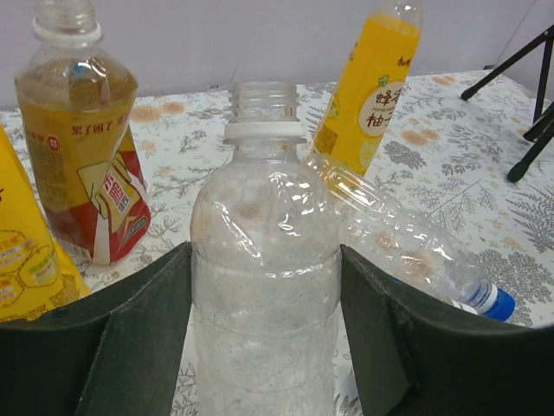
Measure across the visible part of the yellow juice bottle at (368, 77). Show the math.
True size: about 5.3 cm
Endpoints: (345, 67), (400, 91)
Apparent size = sqrt((400 - 345)^2 + (91 - 67)^2) = 60 px
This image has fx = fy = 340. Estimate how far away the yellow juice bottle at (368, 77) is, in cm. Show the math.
Distance from the camera = focal length * true size / apparent size = 340 * 5.3 / 60 = 30.0 cm
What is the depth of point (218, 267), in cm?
12.3
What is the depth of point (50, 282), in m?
0.164
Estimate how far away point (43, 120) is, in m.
0.179
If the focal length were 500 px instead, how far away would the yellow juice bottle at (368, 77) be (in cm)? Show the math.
Distance from the camera = focal length * true size / apparent size = 500 * 5.3 / 60 = 44.2 cm
